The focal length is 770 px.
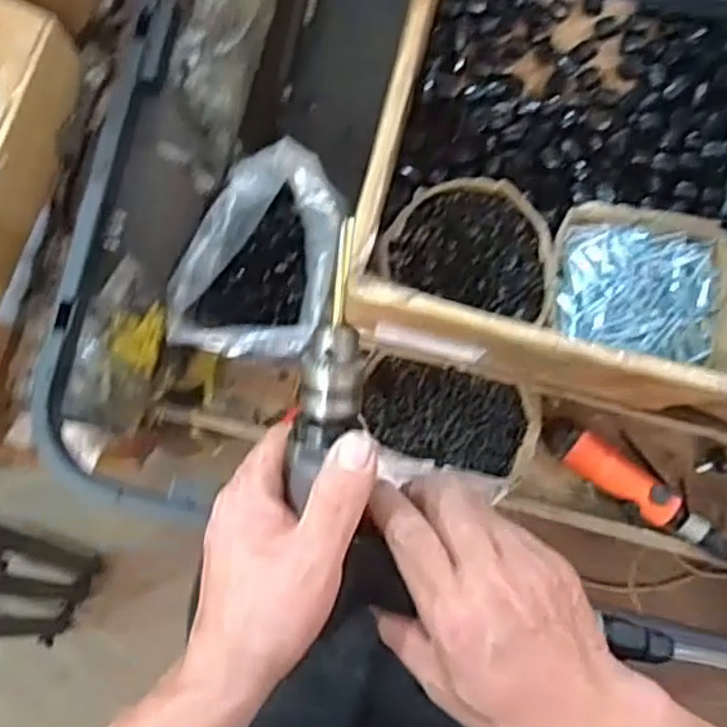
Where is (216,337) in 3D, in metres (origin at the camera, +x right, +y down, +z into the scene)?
(-0.131, -0.022, 0.662)

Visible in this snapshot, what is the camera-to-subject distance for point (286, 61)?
88.4cm

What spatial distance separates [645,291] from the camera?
2.390 ft

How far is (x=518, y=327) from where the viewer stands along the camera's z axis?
24.50 inches

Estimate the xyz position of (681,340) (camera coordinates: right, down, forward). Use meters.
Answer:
(0.285, -0.021, 0.714)

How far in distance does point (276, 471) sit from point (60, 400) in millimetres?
253

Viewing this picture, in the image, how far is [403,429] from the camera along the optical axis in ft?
2.457

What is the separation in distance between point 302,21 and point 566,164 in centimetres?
34.7

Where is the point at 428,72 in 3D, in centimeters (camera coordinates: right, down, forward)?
(6.3, -30.0, 80.0)

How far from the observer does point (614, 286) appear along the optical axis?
732mm

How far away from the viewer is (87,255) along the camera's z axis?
0.567 m

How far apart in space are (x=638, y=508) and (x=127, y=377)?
1.674 feet

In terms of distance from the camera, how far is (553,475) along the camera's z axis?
82.6cm

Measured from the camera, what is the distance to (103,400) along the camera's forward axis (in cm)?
60.7

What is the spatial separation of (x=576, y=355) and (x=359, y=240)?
19.5 cm

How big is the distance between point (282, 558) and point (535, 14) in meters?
0.681

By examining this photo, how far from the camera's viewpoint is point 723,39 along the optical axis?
0.769 m
